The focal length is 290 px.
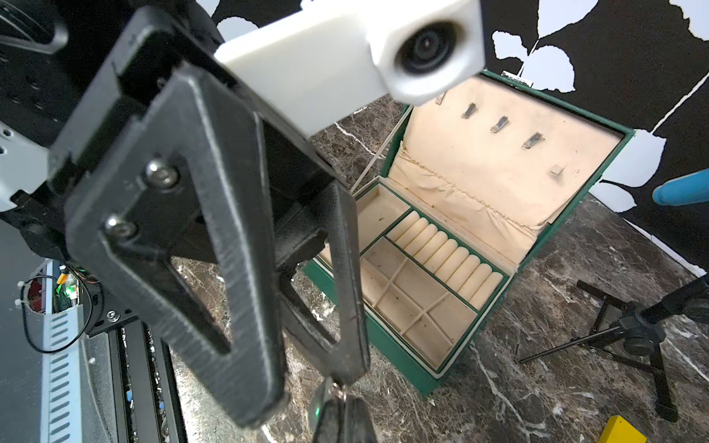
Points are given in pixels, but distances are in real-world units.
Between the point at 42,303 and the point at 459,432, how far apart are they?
1.804ft

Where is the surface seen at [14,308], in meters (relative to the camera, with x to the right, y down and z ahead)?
(-0.451, 0.108, 0.354)

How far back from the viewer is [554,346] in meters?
0.380

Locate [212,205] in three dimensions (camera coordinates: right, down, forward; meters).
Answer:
(-0.035, -0.004, 0.070)

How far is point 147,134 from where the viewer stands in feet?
0.236

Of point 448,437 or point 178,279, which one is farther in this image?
point 448,437

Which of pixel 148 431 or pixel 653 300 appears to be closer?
pixel 148 431

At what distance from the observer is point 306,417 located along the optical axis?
0.311m

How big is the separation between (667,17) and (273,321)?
2.013 ft

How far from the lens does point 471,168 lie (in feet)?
1.228

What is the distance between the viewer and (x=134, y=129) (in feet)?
0.241

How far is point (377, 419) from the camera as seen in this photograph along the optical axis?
0.316 metres

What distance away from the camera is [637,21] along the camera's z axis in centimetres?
44.4

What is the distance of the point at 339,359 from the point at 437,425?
0.288 metres

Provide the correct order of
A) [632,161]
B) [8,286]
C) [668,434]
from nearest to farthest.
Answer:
[668,434] → [8,286] → [632,161]

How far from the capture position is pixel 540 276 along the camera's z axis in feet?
1.446

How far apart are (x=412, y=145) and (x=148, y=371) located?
16.90 inches

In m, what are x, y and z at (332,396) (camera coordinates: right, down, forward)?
(-0.008, 0.056, 0.096)

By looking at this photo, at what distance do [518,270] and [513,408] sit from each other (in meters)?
0.150

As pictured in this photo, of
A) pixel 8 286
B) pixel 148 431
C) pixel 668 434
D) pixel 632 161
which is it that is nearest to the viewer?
pixel 148 431

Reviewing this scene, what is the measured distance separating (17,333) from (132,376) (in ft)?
0.554

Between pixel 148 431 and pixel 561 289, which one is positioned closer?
pixel 148 431

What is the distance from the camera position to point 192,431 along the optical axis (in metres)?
0.295
